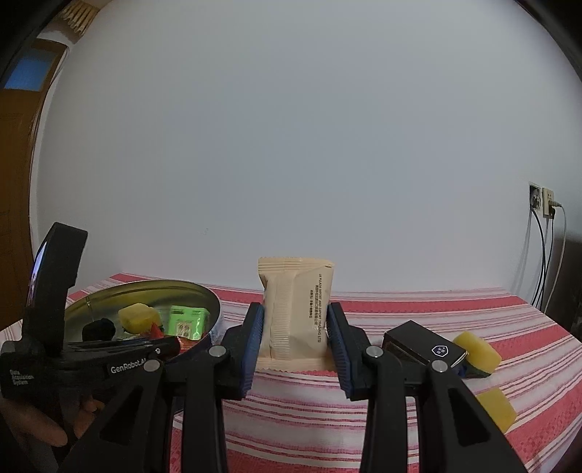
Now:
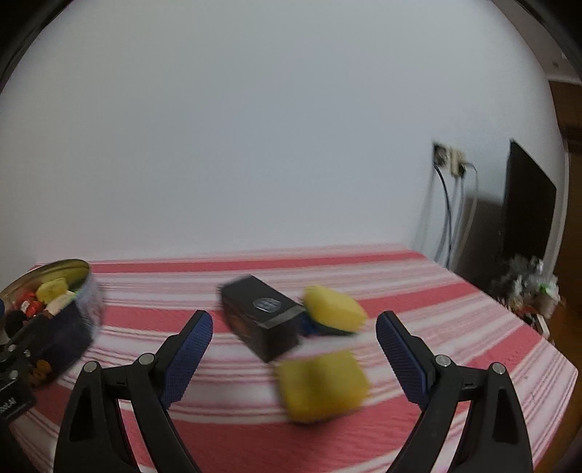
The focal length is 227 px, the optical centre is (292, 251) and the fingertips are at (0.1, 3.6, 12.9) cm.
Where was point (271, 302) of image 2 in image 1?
[441, 347]
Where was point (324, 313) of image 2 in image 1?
[477, 357]
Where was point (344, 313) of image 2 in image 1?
[492, 357]
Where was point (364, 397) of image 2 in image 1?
[513, 423]
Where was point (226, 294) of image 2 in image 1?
[396, 339]
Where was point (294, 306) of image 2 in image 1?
[460, 351]
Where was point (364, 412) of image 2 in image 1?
[516, 433]
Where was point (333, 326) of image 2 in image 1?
[480, 368]
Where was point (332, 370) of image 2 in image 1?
[489, 405]
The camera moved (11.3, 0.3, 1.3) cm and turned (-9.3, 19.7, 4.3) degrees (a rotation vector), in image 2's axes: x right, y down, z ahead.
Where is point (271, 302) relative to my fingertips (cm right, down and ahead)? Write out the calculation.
In image 1: (441, 347)
Lens distortion: too large to triangulate
Depth by eye ~ 22.1 cm
Right of the camera = (x - centre x) * depth / focal length = (271 - 292) * 22.1 / 227 = -2.0 cm
Down from the camera = (y - centre y) * depth / focal length = (302 - 251) * 22.1 / 227 = 5.0 cm
From the fingertips = (right, down, depth) - fingertips = (-2.0, 5.0, 22.1) - (0.1, 3.6, 12.9) = (-2.1, 1.4, 9.2) cm
Would the fingertips close on that exact spot? no
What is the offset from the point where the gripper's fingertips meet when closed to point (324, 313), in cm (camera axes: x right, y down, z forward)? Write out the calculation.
In image 1: (477, 357)
Lens distortion: too large to triangulate
Depth by eye ~ 23.6 cm
Right of the camera ~ 3.4 cm
Down from the camera ~ 6.7 cm
From the fingertips = (right, down, depth) - fingertips = (3.4, 6.7, 23.6) - (0.1, 3.6, 12.9) = (3.3, 3.1, 10.7) cm
Would the fingertips close on that exact spot? no
